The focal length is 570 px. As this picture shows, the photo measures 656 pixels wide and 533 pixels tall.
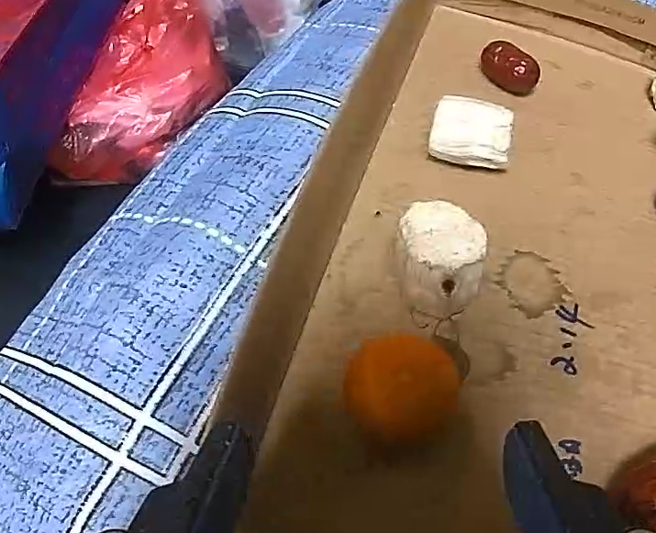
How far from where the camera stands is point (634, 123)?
24.7 cm

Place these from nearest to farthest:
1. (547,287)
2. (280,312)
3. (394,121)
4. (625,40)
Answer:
(280,312), (547,287), (394,121), (625,40)

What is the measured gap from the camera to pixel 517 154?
0.752 ft

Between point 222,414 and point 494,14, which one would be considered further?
point 494,14

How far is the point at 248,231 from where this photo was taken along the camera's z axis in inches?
7.94

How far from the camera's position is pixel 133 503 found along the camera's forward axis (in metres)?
0.142

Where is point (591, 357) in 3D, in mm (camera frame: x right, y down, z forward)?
(90, 31, 177)

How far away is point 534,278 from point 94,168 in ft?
1.838

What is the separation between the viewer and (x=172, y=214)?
20.7 centimetres

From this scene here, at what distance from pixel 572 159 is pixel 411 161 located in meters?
0.074

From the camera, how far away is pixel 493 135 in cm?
20.4

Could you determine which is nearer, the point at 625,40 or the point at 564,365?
the point at 564,365

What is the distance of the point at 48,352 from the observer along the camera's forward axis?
0.178 m

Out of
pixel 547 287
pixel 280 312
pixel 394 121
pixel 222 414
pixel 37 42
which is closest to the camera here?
pixel 222 414

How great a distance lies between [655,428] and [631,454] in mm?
14

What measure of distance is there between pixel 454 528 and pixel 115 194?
0.614 m

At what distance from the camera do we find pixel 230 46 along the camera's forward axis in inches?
28.24

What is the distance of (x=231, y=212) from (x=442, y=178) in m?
0.084

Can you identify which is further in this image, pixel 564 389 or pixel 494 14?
pixel 494 14

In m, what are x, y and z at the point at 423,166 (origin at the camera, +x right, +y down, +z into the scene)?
(0.039, -0.041, 0.226)

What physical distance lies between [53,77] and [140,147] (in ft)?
0.434

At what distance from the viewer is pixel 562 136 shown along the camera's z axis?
0.781 ft

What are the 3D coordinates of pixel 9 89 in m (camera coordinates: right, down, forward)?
(-0.325, -0.180, 0.487)
